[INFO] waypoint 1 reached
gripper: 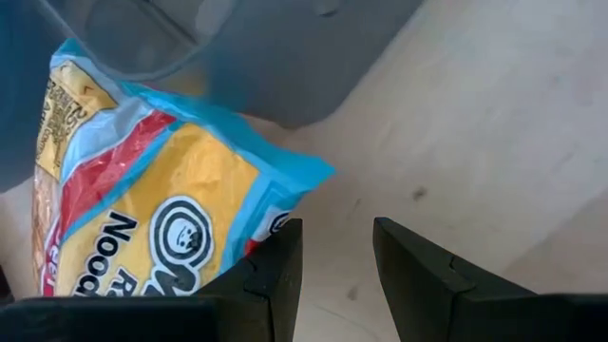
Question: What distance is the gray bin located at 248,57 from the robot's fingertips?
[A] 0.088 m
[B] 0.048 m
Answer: [A] 0.088 m

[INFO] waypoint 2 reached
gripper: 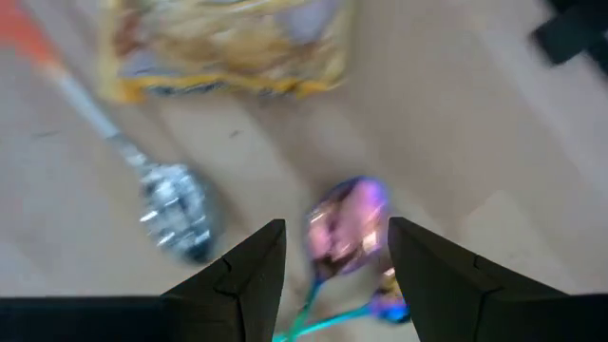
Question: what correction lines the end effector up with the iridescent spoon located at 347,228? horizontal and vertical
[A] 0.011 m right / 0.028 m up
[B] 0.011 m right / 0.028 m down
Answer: [B] 0.011 m right / 0.028 m down

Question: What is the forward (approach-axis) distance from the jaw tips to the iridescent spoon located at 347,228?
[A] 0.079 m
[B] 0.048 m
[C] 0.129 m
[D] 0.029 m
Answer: [B] 0.048 m

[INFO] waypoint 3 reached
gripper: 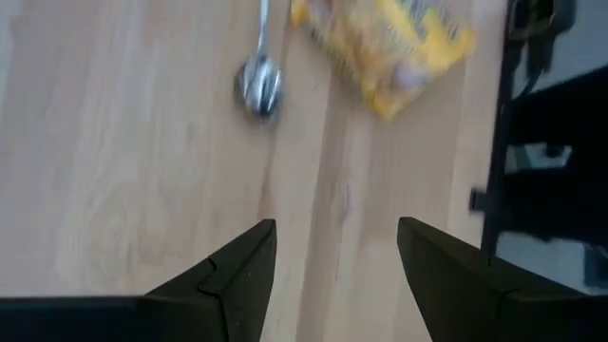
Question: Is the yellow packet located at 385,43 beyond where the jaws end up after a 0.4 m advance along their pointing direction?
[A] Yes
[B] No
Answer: [B] No

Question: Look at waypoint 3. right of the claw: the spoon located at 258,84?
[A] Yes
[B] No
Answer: [B] No

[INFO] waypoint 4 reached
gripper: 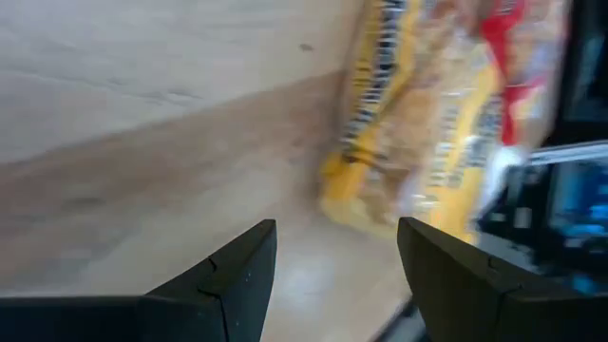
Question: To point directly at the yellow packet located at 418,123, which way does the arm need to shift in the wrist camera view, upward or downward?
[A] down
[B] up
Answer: [B] up

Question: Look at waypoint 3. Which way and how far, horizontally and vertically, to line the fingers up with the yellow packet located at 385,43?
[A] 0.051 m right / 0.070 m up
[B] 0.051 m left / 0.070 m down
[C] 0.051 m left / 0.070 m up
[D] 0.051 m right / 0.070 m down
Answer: [A] 0.051 m right / 0.070 m up

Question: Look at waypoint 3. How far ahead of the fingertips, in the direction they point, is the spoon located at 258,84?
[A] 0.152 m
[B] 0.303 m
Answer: [A] 0.152 m

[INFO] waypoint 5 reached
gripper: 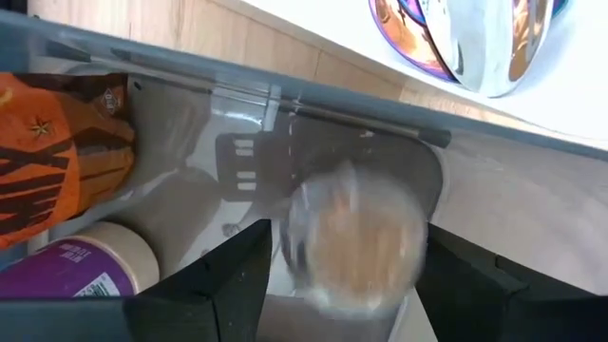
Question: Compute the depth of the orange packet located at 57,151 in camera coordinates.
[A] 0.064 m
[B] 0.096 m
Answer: [B] 0.096 m

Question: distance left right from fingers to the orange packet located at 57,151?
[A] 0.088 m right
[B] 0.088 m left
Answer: [B] 0.088 m left

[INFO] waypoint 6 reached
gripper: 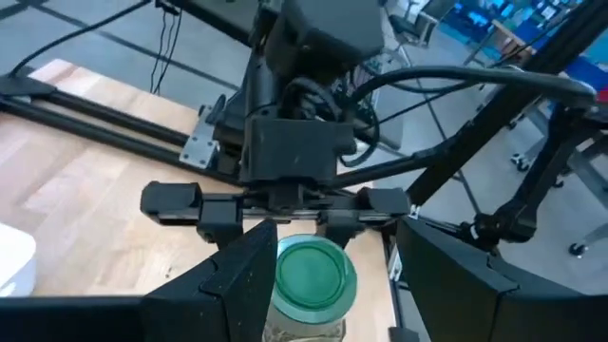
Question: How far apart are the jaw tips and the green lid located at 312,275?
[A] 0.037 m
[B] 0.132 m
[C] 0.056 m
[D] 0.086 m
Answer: [A] 0.037 m

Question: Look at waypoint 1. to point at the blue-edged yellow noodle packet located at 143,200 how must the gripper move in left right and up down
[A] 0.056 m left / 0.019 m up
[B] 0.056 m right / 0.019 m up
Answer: [A] 0.056 m left / 0.019 m up

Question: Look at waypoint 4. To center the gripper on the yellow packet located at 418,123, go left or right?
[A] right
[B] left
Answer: [A] right

